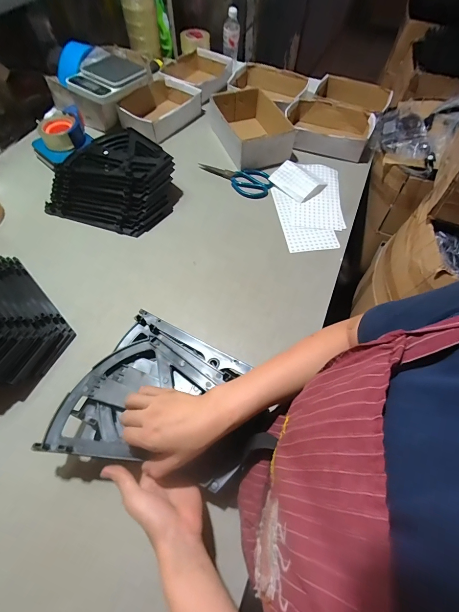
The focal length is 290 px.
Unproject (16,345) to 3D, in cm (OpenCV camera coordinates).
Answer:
(-36.0, 6.7, 49.4)

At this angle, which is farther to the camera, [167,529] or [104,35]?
[104,35]

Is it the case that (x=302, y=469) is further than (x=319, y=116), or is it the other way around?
(x=319, y=116)

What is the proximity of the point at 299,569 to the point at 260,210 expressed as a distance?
2.287 ft

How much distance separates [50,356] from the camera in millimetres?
539

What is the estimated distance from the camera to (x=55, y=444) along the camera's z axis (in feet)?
1.346

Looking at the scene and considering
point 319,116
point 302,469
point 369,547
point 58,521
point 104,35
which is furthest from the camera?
point 104,35

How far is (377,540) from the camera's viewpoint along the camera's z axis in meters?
0.159

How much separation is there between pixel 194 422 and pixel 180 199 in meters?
0.601

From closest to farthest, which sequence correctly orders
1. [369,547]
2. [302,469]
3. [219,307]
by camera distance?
[369,547]
[302,469]
[219,307]

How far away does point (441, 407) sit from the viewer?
6.86 inches

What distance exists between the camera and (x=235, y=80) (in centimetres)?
108.8

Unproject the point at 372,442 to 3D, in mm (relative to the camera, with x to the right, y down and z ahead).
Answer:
(91, 87, 186)

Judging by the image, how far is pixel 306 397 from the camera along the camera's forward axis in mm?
293

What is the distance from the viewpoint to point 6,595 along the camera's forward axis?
379 mm

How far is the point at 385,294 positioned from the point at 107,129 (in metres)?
0.980

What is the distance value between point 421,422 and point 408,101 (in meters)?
1.060

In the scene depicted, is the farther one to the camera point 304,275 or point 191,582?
point 304,275

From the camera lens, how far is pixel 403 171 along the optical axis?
0.758 metres

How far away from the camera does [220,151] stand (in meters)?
0.897

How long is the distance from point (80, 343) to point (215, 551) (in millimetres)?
408

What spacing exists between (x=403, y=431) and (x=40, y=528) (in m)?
0.509

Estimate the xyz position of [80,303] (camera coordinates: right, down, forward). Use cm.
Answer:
(-31.0, -0.6, 61.0)
